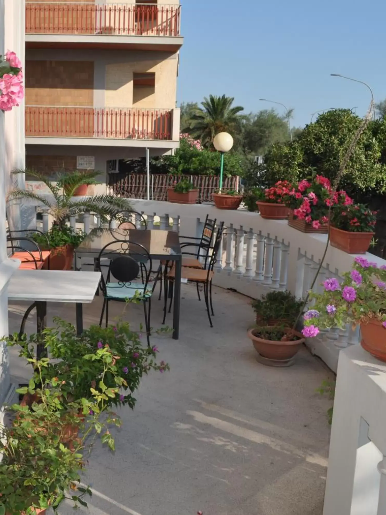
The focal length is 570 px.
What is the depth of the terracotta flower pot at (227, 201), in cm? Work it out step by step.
Opposite edges: (212, 196), (242, 199)
True size ≈ 36.8 cm
Size in pixels = √((242 − 212)² + (199 − 196)²) = 30 px
Depth = focal length × true size / size in pixels = 570 × 36.8 / 30 = 699.2 cm
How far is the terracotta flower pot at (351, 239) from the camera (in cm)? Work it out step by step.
Opposite edges: (329, 237), (370, 243)
True size ≈ 29.4 cm
Size in pixels = √((370 − 329)² + (243 − 237)²) = 41 px
Depth = focal length × true size / size in pixels = 570 × 29.4 / 41 = 408.7 cm
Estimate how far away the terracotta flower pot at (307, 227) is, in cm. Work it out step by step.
Opposite edges: (288, 222), (328, 231)
True size ≈ 36.4 cm
Size in pixels = √((328 − 288)² + (231 − 222)²) = 41 px
Depth = focal length × true size / size in pixels = 570 × 36.4 / 41 = 506.0 cm
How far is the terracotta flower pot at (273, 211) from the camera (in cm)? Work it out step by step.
Opposite edges: (257, 207), (290, 211)
True size ≈ 34.3 cm
Size in pixels = √((290 − 257)² + (211 − 207)²) = 33 px
Depth = focal length × true size / size in pixels = 570 × 34.3 / 33 = 592.5 cm
